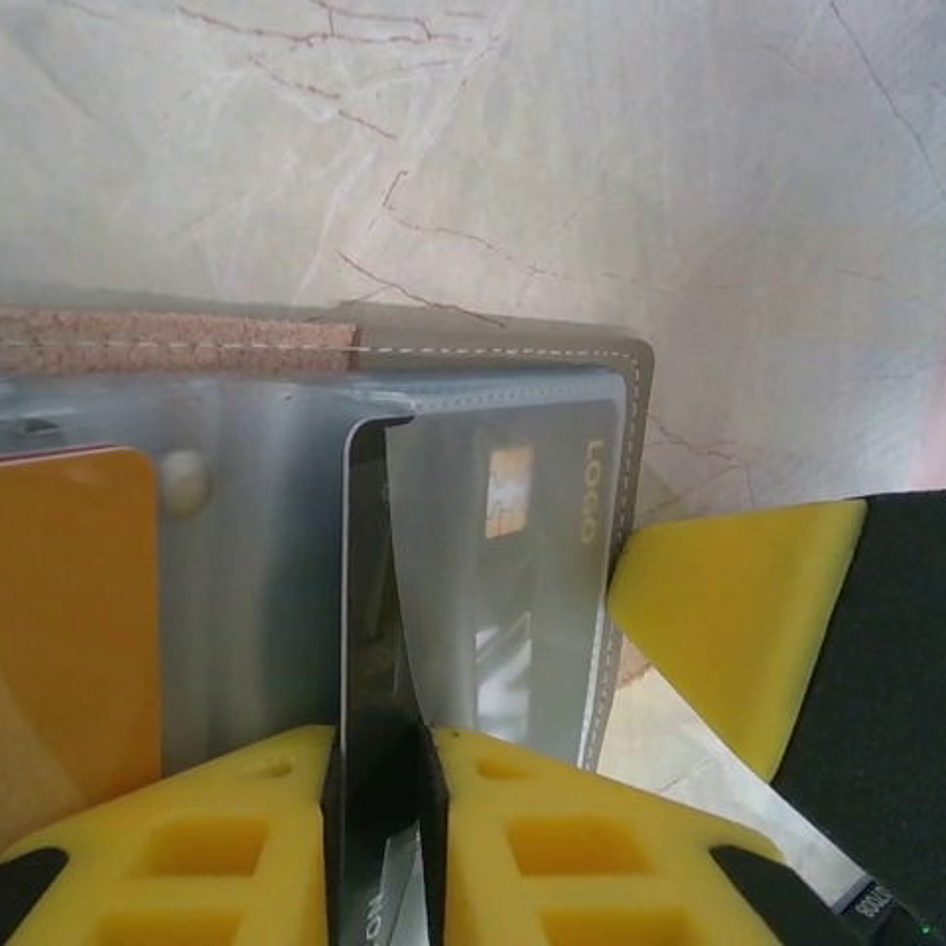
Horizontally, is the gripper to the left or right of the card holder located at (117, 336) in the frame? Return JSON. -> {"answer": "right"}
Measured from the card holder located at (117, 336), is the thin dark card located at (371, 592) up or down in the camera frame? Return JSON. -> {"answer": "down"}
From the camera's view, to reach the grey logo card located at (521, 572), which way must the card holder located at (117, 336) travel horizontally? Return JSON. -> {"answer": "right"}
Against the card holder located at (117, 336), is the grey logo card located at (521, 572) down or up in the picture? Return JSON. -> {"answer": "down"}
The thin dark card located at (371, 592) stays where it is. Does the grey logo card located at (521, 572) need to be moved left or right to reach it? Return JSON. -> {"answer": "left"}
